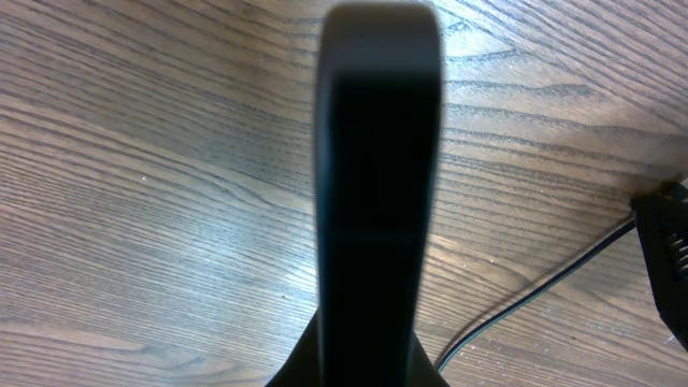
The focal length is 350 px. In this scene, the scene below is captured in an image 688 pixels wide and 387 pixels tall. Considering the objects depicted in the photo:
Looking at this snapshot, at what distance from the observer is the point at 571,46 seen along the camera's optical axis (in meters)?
0.186

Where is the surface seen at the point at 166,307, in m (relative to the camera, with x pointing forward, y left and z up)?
(0.249, 0.128, -0.081)

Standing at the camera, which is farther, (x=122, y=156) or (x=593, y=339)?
(x=593, y=339)

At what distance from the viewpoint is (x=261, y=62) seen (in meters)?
0.180

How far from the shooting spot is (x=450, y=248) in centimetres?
24.0

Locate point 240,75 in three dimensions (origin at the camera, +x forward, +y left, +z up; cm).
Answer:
(18.2, 5.5, 6.2)

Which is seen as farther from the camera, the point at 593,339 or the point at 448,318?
the point at 593,339

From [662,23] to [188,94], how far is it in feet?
0.831

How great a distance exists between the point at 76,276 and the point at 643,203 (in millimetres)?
375

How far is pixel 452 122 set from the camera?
20.0 centimetres

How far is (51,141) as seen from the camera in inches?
7.53

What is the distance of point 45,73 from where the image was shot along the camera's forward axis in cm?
17.6

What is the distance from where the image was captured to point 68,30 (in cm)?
16.8

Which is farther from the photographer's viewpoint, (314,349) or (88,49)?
(88,49)

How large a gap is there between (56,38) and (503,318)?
334 millimetres

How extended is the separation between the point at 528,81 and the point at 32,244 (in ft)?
1.035

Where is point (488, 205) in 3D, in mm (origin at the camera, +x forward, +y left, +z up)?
(226, -93, -7)

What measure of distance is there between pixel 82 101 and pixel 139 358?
0.199 metres

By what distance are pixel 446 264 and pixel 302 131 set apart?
137 mm

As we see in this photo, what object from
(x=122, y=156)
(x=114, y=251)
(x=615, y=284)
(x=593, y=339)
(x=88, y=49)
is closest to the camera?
(x=88, y=49)

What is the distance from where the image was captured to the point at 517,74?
19.0cm

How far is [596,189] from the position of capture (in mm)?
226

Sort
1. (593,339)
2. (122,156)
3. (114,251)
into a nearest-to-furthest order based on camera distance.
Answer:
(122,156) → (114,251) → (593,339)
